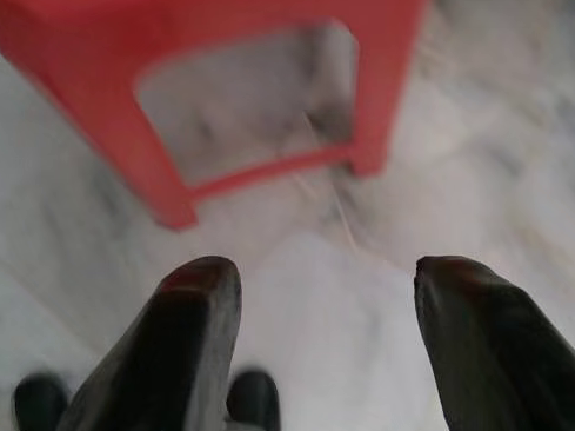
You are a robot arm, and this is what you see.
real distance the stool located at (171, 7) to the point at (439, 264): 210 millimeters
camera-to-stool located at (171, 7) distance: 246 millimeters
distance the point at (6, 423) to the point at (251, 358): 346 millimeters
depth at the point at (251, 358): 653 millimeters
z offset the point at (6, 423) from the point at (439, 264): 564 millimeters
distance from camera to the point at (363, 356): 649 millimeters
